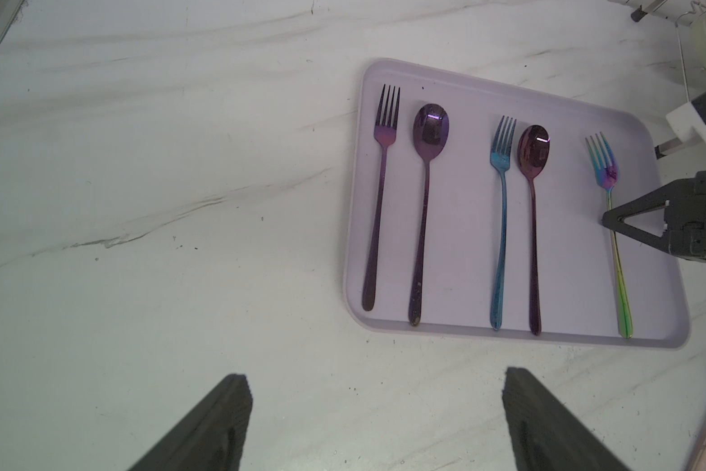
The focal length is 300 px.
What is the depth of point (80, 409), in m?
0.216
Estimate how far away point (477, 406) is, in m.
0.272
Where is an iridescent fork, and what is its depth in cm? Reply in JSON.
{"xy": [387, 114], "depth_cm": 32.5}
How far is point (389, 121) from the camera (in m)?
0.320
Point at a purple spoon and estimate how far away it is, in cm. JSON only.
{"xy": [534, 144], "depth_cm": 33.4}
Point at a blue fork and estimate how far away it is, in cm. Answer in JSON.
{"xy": [501, 146], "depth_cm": 34.4}
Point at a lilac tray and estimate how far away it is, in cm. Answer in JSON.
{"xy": [462, 243], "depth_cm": 30.7}
